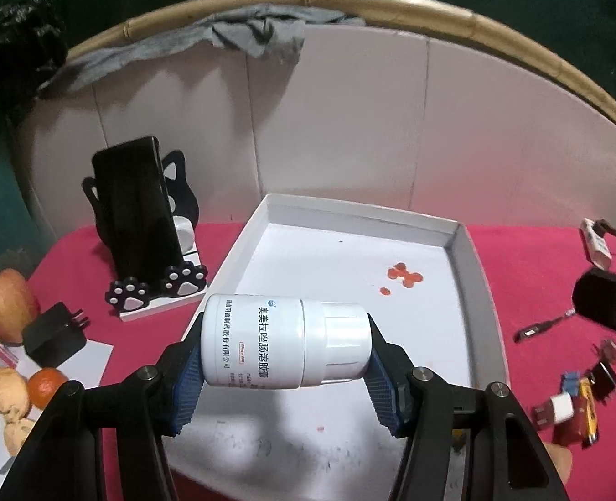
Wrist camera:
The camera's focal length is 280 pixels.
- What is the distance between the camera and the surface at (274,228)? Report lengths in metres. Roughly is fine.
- approximately 0.36 metres
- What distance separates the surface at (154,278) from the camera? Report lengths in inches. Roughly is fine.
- approximately 9 inches
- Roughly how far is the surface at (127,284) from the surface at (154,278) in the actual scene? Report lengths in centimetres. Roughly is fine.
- approximately 3 centimetres
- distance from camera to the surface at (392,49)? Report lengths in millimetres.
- approximately 235 millimetres
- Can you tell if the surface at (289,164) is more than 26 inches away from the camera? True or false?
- false
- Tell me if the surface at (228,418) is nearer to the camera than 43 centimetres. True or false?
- true
